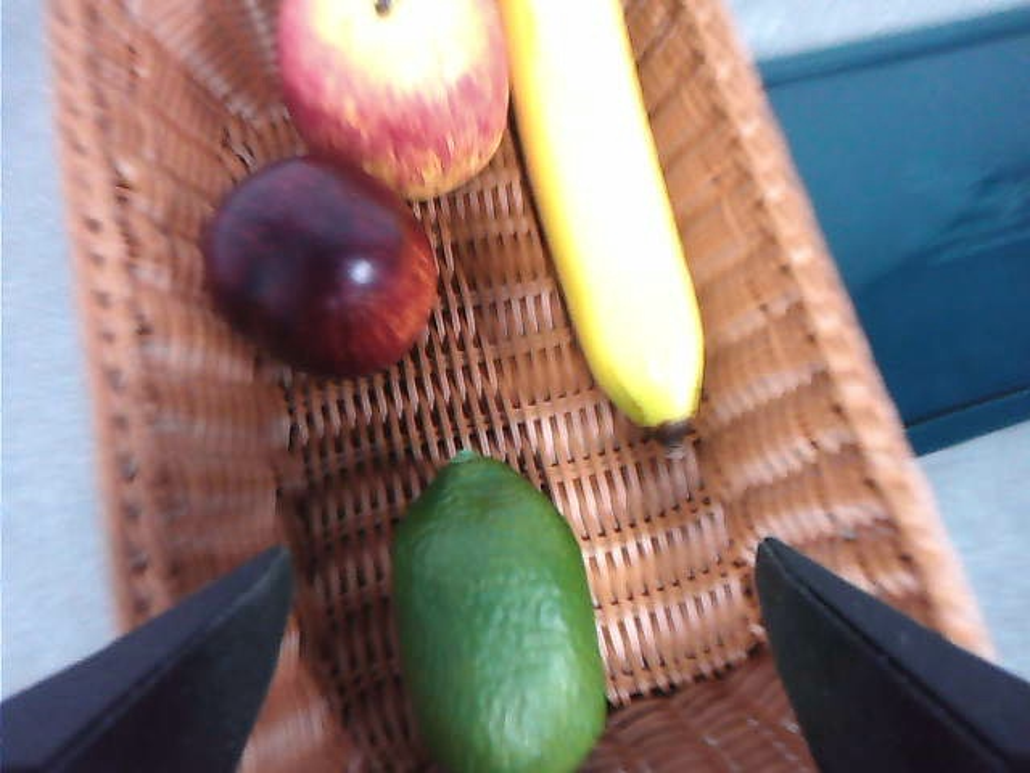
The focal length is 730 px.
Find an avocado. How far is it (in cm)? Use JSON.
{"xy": [494, 622], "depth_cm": 17.4}
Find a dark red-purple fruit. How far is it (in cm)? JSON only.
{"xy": [322, 263], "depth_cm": 19.0}
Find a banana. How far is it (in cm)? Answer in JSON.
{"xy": [610, 208], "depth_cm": 22.1}
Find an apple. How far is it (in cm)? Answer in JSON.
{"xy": [393, 79], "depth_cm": 20.2}
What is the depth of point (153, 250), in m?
0.205
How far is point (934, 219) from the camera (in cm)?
28.2
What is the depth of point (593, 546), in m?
0.233
